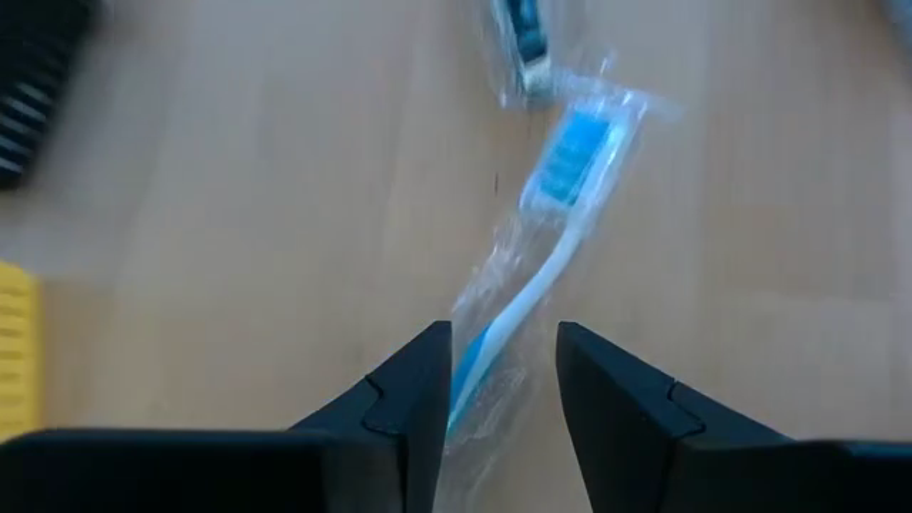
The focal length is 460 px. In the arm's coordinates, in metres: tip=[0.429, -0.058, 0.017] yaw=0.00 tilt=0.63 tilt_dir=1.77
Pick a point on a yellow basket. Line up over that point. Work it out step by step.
Yellow basket: pixel (20, 346)
Where the gripper would land: (507, 348)
Gap right in the picture ≈ -0.156 m
Gap up in the picture ≈ 0.002 m
Picture right, in the arm's axes = (cos(yaw), sin(yaw)) = (cos(0.00), sin(0.00)) = (1.000, 0.000)
Picture up, in the arm's axes = (-sin(yaw), cos(yaw)) = (0.000, 1.000)
Move = gap right × picture right + gap up × picture up = -0.156 × (1.000, 0.000) + 0.002 × (0.000, 1.000) = (-0.156, 0.002) m
Goal = tip + move = (0.429, -0.058) + (-0.156, 0.002) = (0.273, -0.056) m
Length of the move = √((-0.156)² + 0.002²) = 0.156 m
Already lined up (within 0.02 m)? 0.156 ≥ 0.02, so no
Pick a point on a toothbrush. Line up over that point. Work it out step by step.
Toothbrush: pixel (572, 184)
Where the gripper would land: (507, 348)
Gap right in the picture ≈ 0.020 m
Gap up in the picture ≈ 0.047 m
Picture right, in the arm's axes = (cos(yaw), sin(yaw)) = (cos(0.00), sin(0.00)) = (1.000, 0.000)
Picture up, in the arm's axes = (-sin(yaw), cos(yaw)) = (0.000, 1.000)
Move = gap right × picture right + gap up × picture up = 0.020 × (1.000, 0.000) + 0.047 × (0.000, 1.000) = (0.020, 0.047) m
Goal = tip + move = (0.429, -0.058) + (0.020, 0.047) = (0.449, -0.011) m
Length of the move = √(0.020² + 0.047²) = 0.051 m
Already lined up (within 0.02 m)? 0.051 ≥ 0.02, so no
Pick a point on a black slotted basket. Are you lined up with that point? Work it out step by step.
Black slotted basket: pixel (46, 26)
Where the gripper would land: (507, 348)
Gap right in the picture ≈ -0.161 m
Gap up in the picture ≈ 0.115 m
Picture right, in the arm's axes = (cos(yaw), sin(yaw)) = (cos(0.00), sin(0.00)) = (1.000, 0.000)
Picture up, in the arm's axes = (-sin(yaw), cos(yaw)) = (0.000, 1.000)
Move = gap right × picture right + gap up × picture up = -0.161 × (1.000, 0.000) + 0.115 × (0.000, 1.000) = (-0.161, 0.115) m
Goal = tip + move = (0.429, -0.058) + (-0.161, 0.115) = (0.268, 0.057) m
Length of the move = √((-0.161)² + 0.115²) = 0.198 m
Lined up (within 0.02 m)? 0.198 ≥ 0.02, so no
